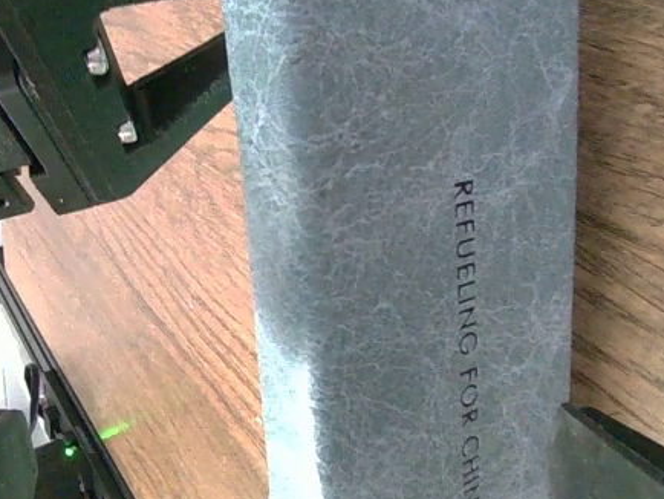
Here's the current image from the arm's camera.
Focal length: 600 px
The depth at the surface at (520, 331) is 11.7 centimeters.
The camera is separated from the grey lid at (406, 211) by 9.5 centimeters.
The range from the camera to the surface at (395, 86) is 9.0 centimeters.
Measured from the camera, the farther of the surface at (482, 308) and the surface at (585, 283) is the surface at (585, 283).
The z-distance from the camera to the surface at (375, 401) is 9.9 centimeters.
From the viewpoint of this photo, the surface at (331, 118) is 8.4 centimeters away.
Measured from the camera, the surface at (559, 303) is 12.2 centimeters away.
